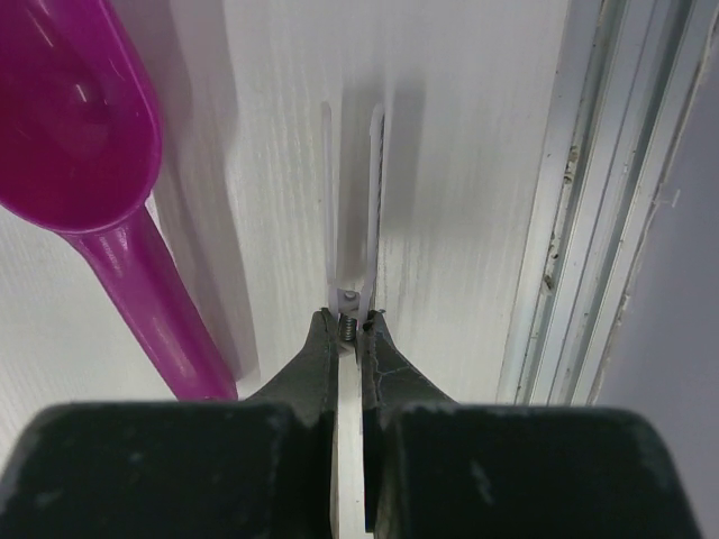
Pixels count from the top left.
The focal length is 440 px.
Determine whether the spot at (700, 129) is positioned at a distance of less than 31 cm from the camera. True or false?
True
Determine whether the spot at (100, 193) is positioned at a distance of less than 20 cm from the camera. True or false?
True
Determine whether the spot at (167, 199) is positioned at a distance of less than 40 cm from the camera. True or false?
True
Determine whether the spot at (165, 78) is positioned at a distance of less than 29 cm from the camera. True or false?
True
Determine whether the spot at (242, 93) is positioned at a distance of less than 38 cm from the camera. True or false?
True
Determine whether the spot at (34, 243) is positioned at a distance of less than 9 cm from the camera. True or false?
False
